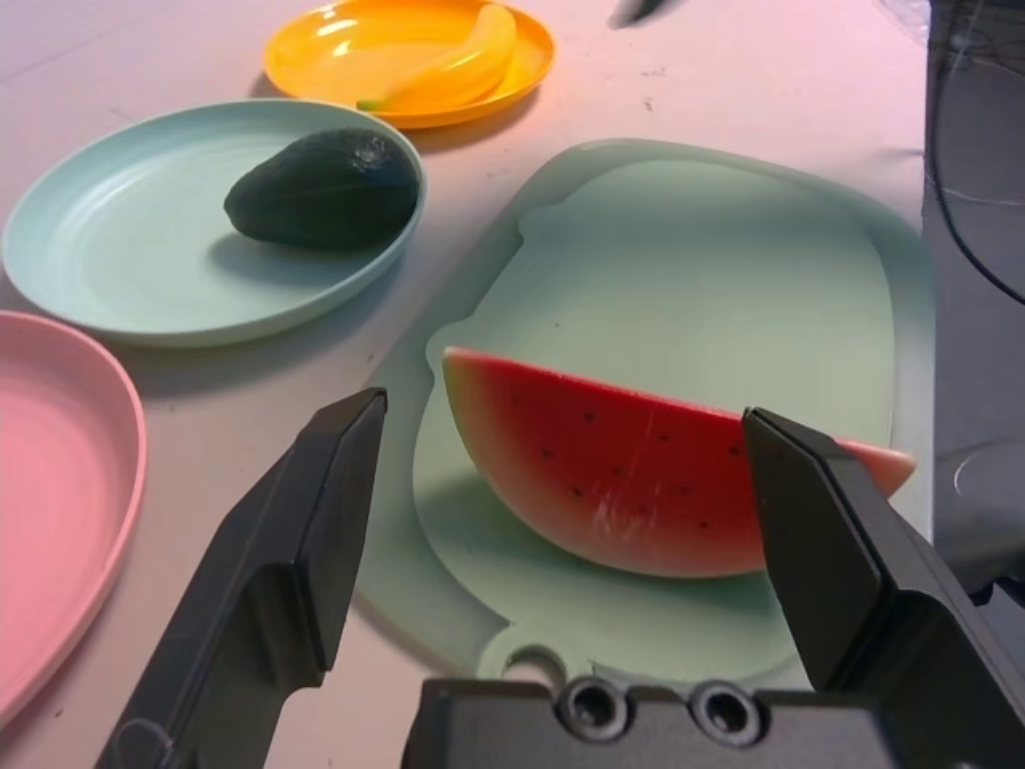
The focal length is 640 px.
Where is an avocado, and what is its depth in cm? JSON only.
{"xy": [340, 191], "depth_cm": 29.4}
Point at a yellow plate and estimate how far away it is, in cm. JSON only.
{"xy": [340, 55], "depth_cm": 46.1}
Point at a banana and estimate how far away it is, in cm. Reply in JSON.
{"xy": [468, 71], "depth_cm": 40.4}
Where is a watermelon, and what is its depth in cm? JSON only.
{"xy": [631, 479], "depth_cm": 18.0}
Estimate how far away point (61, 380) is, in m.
0.255
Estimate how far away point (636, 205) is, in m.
0.343
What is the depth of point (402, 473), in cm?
23.5
